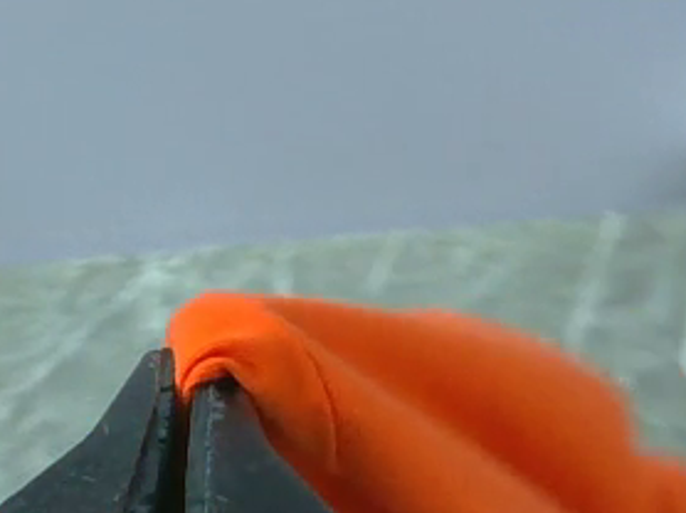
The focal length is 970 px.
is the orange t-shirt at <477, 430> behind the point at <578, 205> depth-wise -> no
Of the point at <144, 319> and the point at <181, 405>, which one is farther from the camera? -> the point at <144, 319>
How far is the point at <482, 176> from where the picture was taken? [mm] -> 685 mm
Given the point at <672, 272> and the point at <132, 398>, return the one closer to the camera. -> the point at <132, 398>
